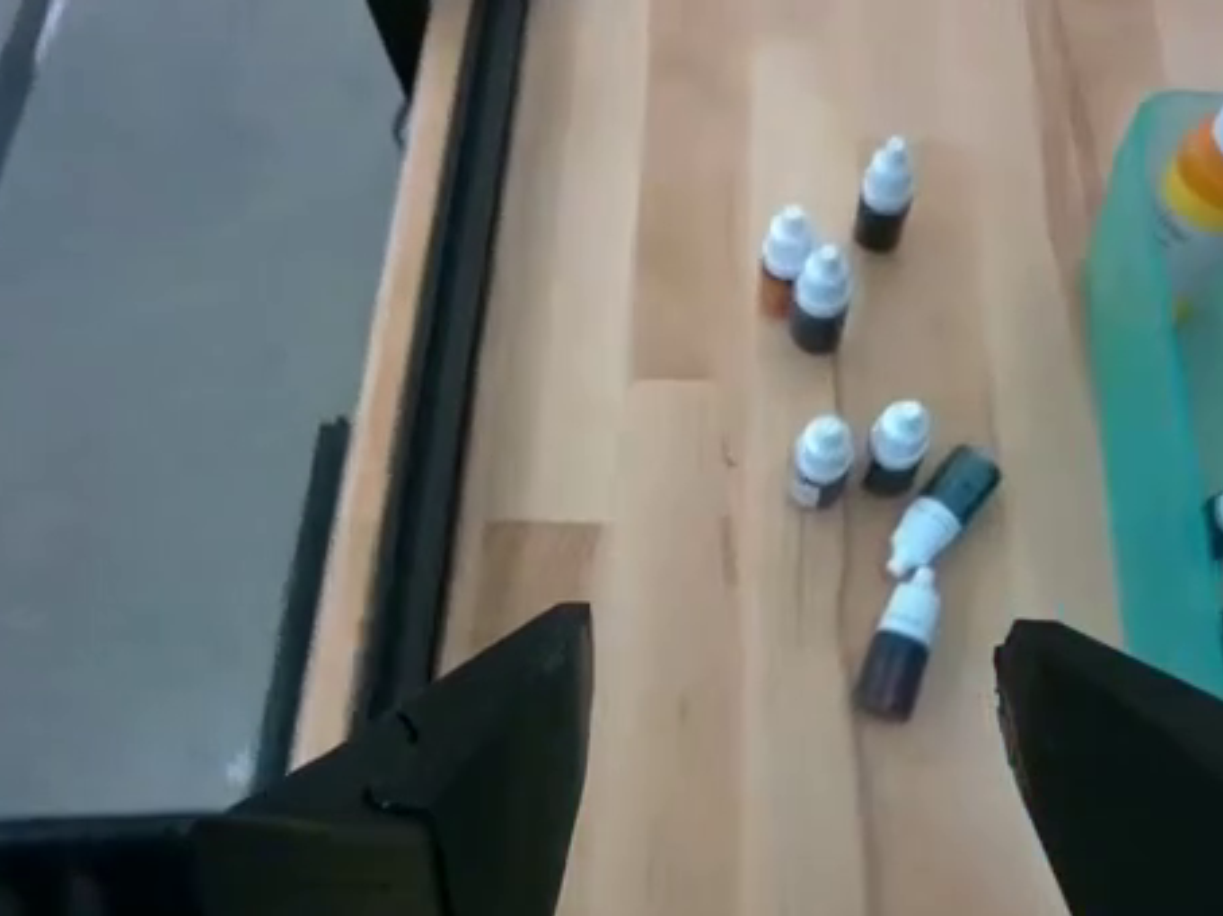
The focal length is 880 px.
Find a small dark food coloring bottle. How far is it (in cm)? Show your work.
Position in the image: (890, 677)
Edge pixels: (878, 716), (926, 570)
Apparent span = √((926 - 878)² + (716 - 570)²) = 154 px
Actual span ≈ 4.8 cm
Distance from the camera = focal length × actual span / apparent span = 880 × 4.8 / 154 = 27.4 cm
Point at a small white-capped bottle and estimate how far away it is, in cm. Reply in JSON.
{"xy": [822, 453], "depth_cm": 26.3}
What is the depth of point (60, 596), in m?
1.183
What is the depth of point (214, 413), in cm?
127.1
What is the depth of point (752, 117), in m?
0.356
